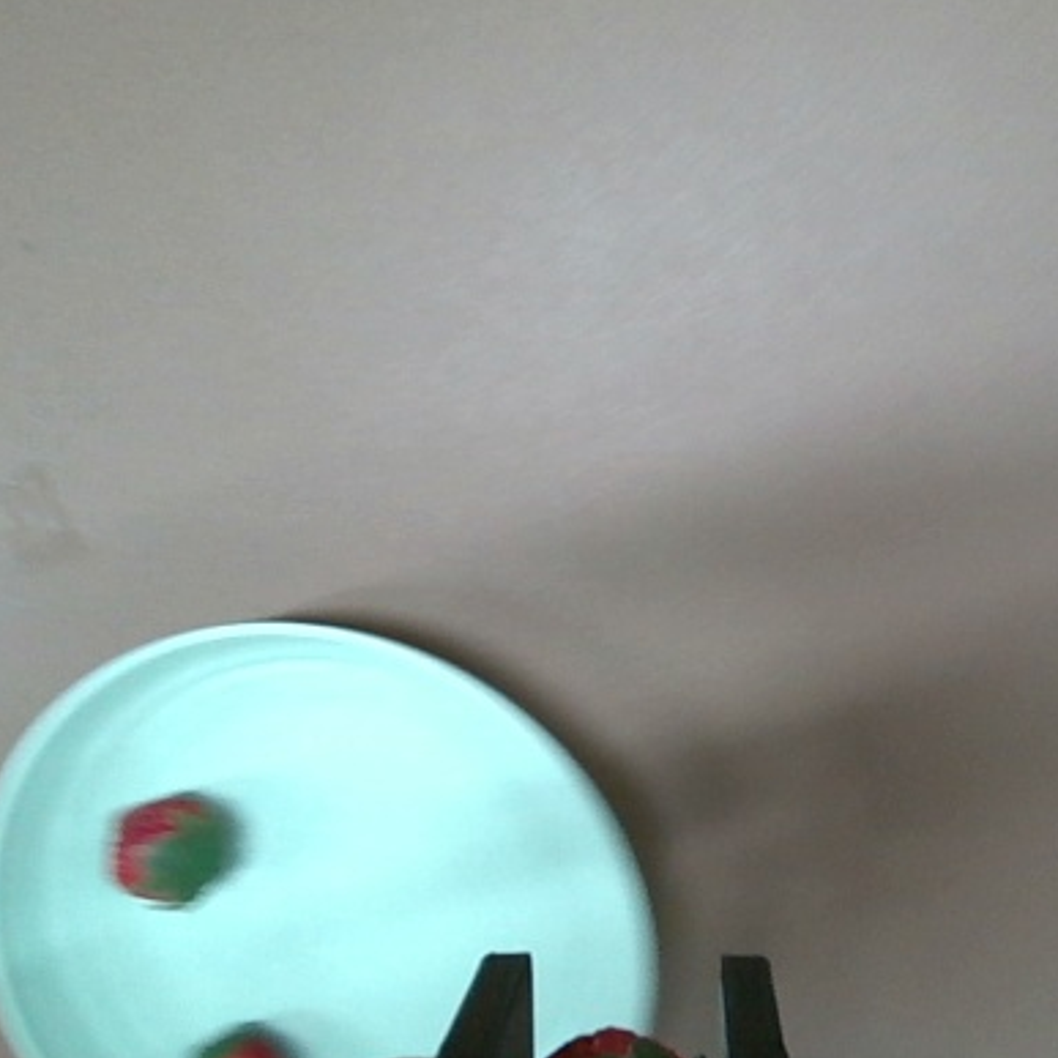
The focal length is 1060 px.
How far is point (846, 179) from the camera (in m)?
0.27
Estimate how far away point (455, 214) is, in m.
0.28
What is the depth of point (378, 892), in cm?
32.1
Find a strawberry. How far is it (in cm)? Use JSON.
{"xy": [179, 837], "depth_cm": 30.3}
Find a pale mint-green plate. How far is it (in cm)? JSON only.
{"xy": [422, 829], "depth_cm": 31.5}
